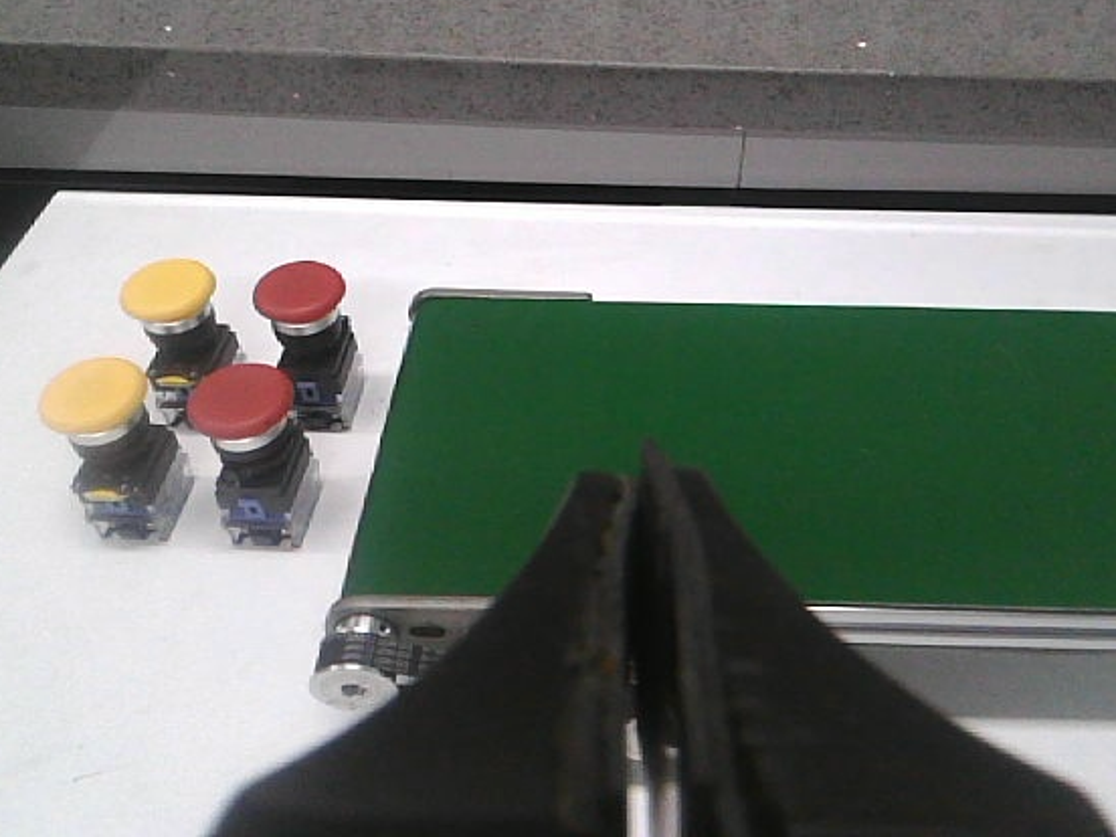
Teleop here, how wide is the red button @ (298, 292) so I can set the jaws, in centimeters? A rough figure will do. roughly 4 cm
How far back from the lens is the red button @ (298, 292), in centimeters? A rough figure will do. 43 cm from the camera.
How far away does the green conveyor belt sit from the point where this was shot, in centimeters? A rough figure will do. Depth: 38 cm.
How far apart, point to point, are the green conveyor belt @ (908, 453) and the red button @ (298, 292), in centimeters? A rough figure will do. Straight line: 26 cm.
